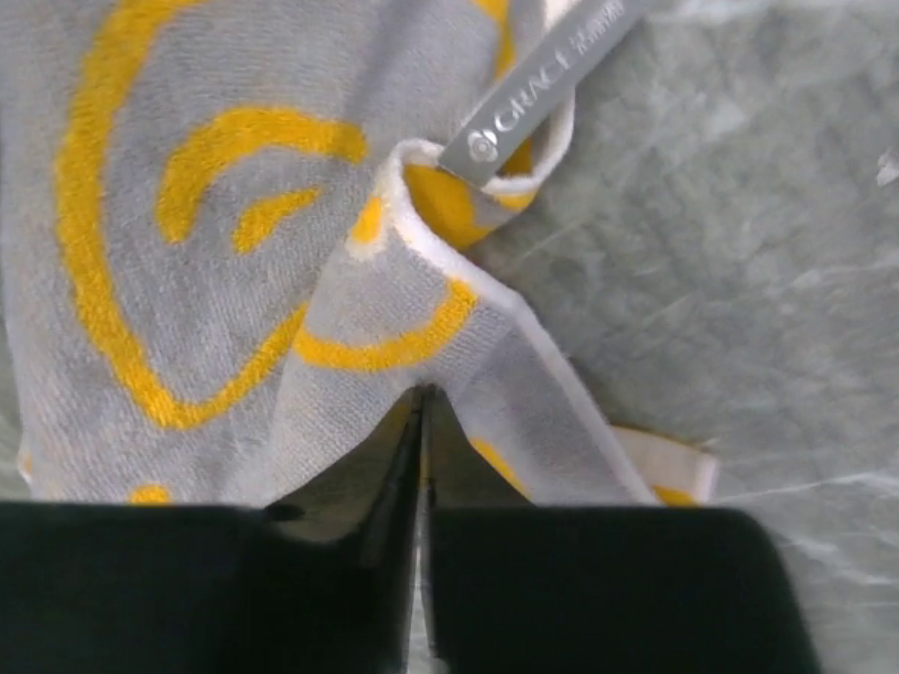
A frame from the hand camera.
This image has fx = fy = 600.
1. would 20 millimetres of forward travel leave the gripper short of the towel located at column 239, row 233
yes
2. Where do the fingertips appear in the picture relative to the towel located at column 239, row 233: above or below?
below
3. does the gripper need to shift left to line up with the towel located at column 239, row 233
yes
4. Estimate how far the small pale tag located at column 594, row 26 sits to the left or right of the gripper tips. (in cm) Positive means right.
4.0
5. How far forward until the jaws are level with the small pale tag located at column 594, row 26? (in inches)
2.6
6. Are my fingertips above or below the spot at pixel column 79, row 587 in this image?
above
